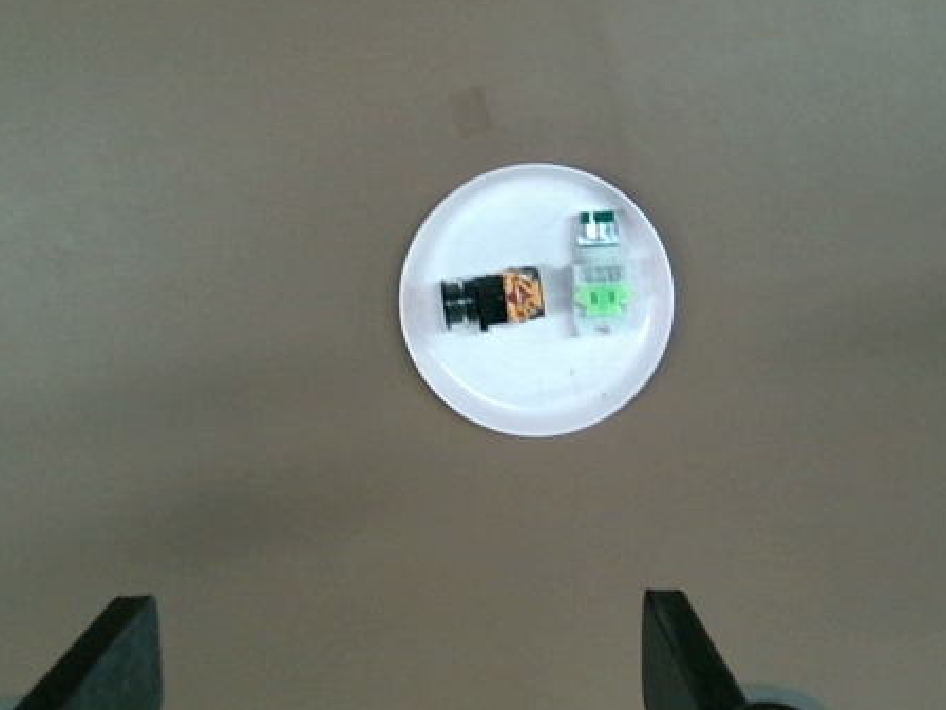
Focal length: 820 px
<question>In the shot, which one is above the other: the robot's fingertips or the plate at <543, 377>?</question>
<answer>the plate at <543, 377></answer>
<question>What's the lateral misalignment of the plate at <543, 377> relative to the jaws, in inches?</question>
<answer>2.7 to the right</answer>
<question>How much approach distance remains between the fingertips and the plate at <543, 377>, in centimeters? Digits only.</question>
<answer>41.0</answer>
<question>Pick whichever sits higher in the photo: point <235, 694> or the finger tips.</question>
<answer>the finger tips</answer>
